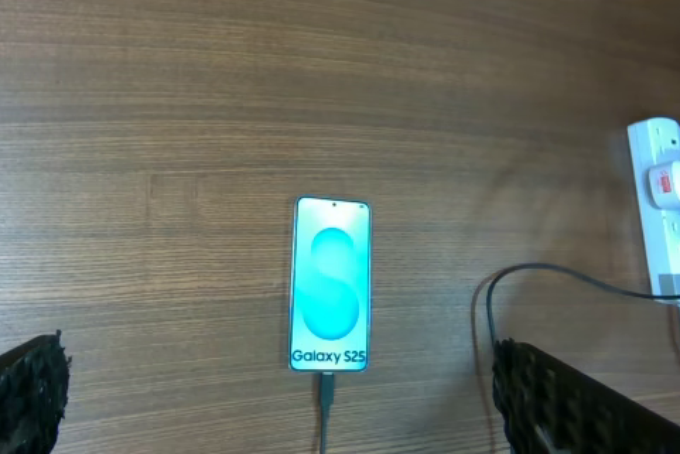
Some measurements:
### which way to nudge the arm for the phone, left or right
Right

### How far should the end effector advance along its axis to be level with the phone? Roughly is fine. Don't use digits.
Two hundred sixty-eight millimetres

